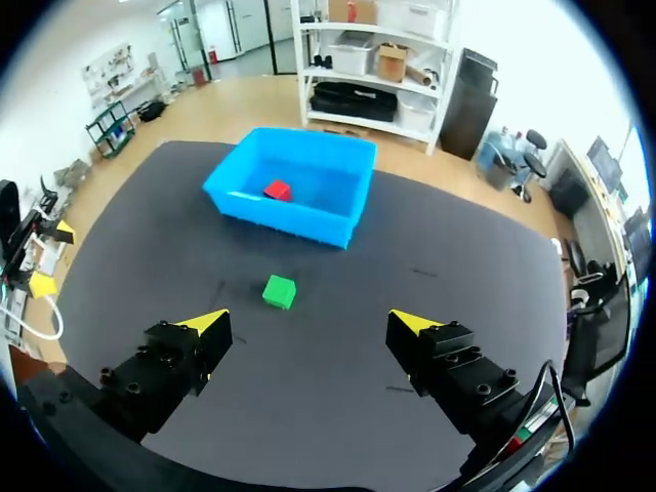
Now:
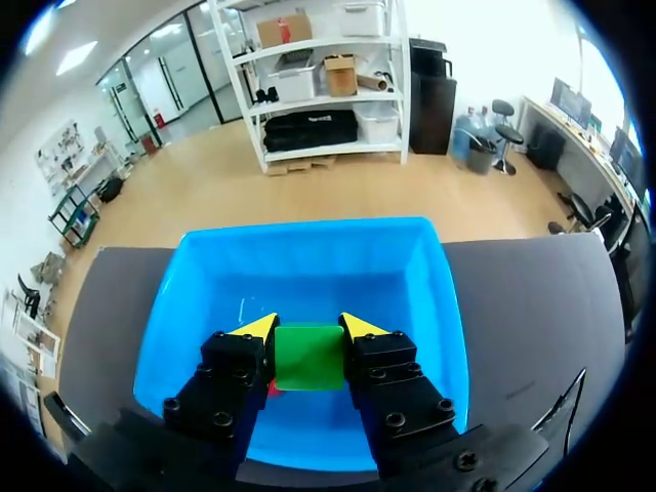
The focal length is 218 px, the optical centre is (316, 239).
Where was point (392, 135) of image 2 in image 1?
[424, 127]
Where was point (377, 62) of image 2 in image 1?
[430, 60]
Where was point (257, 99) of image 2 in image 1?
[314, 63]
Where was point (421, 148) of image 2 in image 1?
[449, 147]
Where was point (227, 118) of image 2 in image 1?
[281, 70]
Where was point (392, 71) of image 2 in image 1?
[441, 72]
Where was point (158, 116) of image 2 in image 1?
[212, 53]
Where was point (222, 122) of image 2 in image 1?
[276, 73]
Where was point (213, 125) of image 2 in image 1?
[266, 74]
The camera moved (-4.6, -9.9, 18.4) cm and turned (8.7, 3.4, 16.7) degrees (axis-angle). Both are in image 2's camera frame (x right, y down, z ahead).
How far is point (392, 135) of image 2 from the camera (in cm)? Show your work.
Same point in image 1: (424, 127)
Lens distortion: too large to triangulate
Depth ≈ 140.1 cm
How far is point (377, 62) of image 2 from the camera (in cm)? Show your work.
Same point in image 1: (430, 60)
Lens distortion: too large to triangulate
Depth ≈ 123.3 cm
